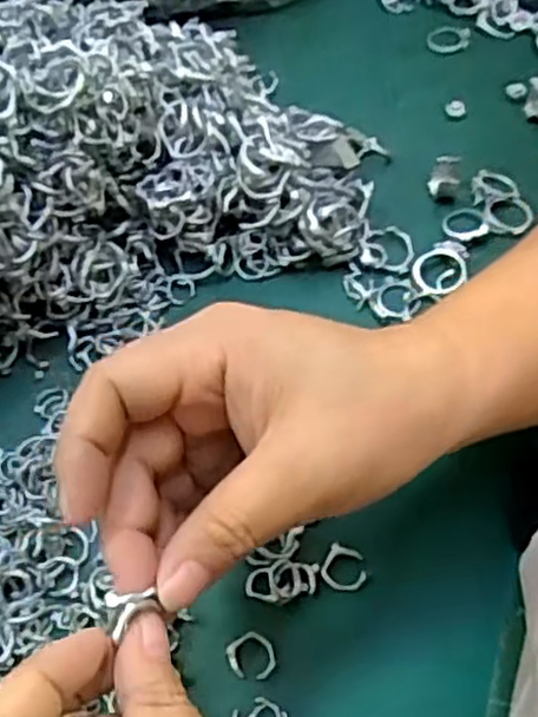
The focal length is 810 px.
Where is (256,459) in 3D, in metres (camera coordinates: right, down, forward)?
(-0.004, 0.029, 0.224)

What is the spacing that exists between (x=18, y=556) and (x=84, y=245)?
0.14 meters

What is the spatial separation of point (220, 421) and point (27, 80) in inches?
7.17

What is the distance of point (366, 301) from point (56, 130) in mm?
156

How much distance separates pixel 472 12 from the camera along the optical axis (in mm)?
503

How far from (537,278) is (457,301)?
0.03 metres

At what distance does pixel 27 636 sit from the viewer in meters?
0.28

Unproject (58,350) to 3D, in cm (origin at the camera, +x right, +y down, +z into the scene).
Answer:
(-9.7, -0.2, 36.3)

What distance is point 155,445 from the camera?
234 millimetres

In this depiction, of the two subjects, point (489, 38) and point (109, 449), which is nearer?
point (109, 449)

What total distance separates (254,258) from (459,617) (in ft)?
0.62

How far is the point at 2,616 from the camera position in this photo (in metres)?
0.29

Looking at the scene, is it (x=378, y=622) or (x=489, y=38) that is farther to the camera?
(x=489, y=38)

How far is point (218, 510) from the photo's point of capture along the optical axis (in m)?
0.22

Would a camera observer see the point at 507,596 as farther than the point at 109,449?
Yes

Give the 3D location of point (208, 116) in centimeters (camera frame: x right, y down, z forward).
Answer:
(-3.0, -10.8, 38.8)

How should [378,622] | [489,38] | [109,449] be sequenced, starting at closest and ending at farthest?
[109,449] < [378,622] < [489,38]

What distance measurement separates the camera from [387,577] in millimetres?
310

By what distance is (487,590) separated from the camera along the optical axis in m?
0.31

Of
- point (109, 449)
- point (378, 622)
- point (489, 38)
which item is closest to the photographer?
point (109, 449)

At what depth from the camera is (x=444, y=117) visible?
46.3 centimetres

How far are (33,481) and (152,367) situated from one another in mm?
127

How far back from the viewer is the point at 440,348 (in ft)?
0.82
